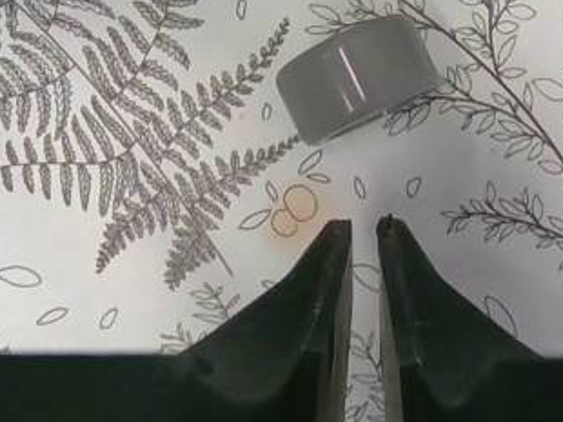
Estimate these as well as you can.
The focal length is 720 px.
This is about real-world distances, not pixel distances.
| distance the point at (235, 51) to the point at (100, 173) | 46 mm |
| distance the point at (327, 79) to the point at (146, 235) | 69 mm |
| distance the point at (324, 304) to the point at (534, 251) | 81 mm |
